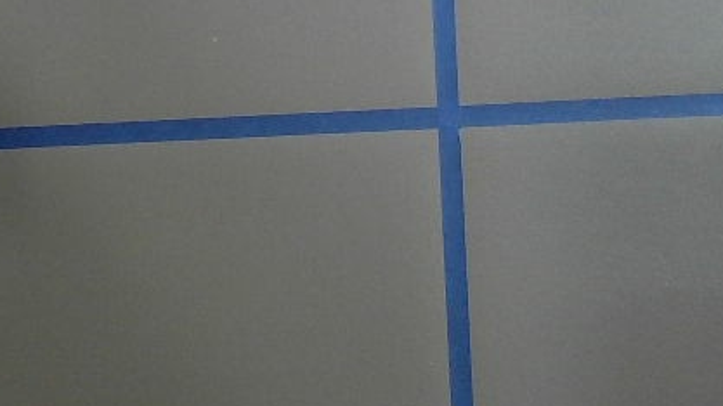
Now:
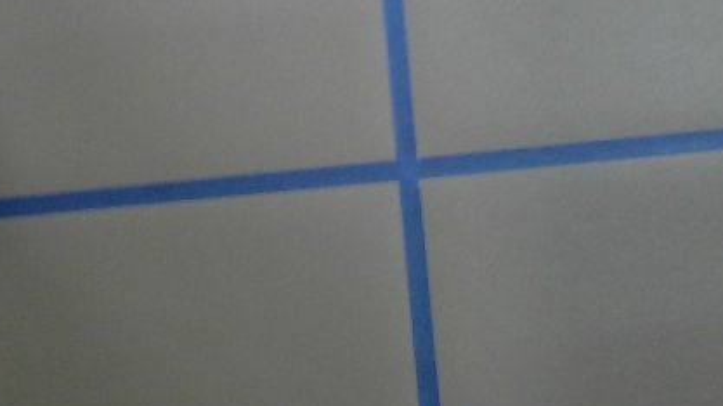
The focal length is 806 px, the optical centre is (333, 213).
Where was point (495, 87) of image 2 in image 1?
[543, 35]
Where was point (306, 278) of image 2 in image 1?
[338, 225]
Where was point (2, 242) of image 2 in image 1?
[21, 172]
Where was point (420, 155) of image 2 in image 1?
[462, 102]
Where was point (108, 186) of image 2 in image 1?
[134, 119]
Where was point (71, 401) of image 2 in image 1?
[88, 342]
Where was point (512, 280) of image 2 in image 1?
[552, 236]
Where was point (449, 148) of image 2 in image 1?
[493, 96]
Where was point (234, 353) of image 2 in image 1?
[260, 298]
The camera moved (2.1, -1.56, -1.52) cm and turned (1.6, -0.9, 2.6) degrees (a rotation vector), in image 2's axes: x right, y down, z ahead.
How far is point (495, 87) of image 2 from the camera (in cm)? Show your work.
Match in image 1: (543, 35)
Lens distortion: small
Corrected for the turn = (543, 35) rotated by (-1.6, 0.9, -2.6) degrees = (548, 48)
Shift in x = 548 - 495 = 53 px
Pixels from centre = 548 - 333 = 215 px
Depth = (focal length × move right - pixels from centre × move ahead) / shift = (806 × 2.1 - 215 × (-1.52)) / 53 = (1692.6 - (-326.8)) / 53 = 2019.4 / 53 = 38.1 cm
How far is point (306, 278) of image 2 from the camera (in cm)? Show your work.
Match in image 1: (338, 225)
Lens distortion: small
Corrected for the turn = (338, 225) rotated by (-1.6, 0.9, -2.6) degrees = (352, 247)
Shift in x = 352 - 306 = 46 px
Pixels from centre = 352 - 333 = 19 px
Depth = (focal length × move right - pixels from centre × move ahead) / shift = (806 × 2.1 - 19 × (-1.52)) / 46 = (1692.6 - (-28.88)) / 46 = 1721.48 / 46 = 37.4 cm
